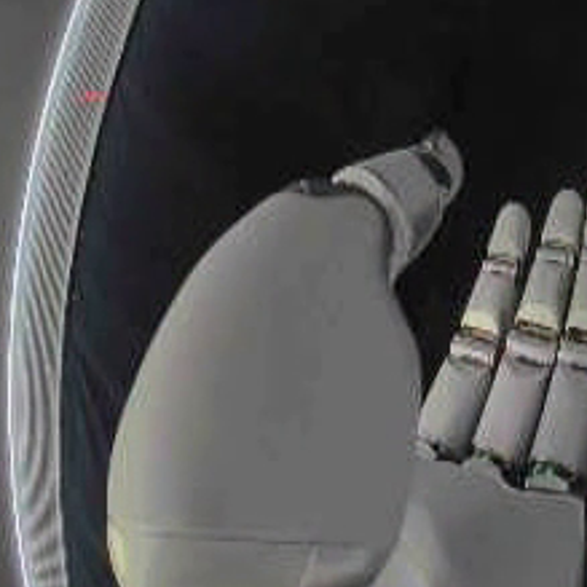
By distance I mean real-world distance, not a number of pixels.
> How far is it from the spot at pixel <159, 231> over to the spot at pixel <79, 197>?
~72.6cm
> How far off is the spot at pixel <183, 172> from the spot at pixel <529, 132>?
~78.7cm
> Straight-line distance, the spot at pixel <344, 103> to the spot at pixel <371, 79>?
~5.9cm
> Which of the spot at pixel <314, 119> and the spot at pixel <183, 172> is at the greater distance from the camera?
the spot at pixel <183, 172>
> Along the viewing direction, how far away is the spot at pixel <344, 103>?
~59.6cm
